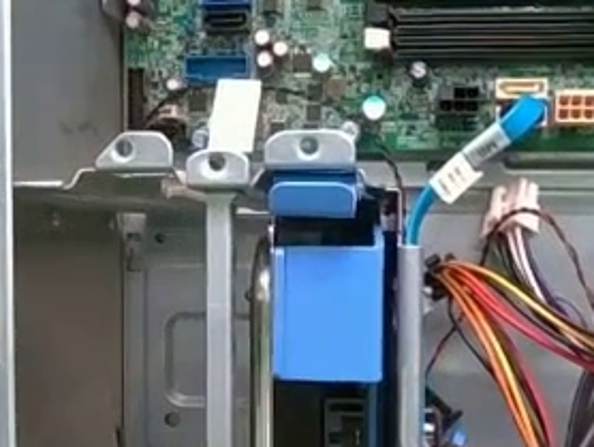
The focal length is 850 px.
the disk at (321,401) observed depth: 16.8 centimeters
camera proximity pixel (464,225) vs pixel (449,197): pixel (449,197)
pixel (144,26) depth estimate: 30.8 centimeters
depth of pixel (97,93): 28.7 centimeters
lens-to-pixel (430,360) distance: 31.7 centimeters
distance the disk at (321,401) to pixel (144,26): 18.6 centimeters
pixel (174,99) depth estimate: 31.1 centimeters
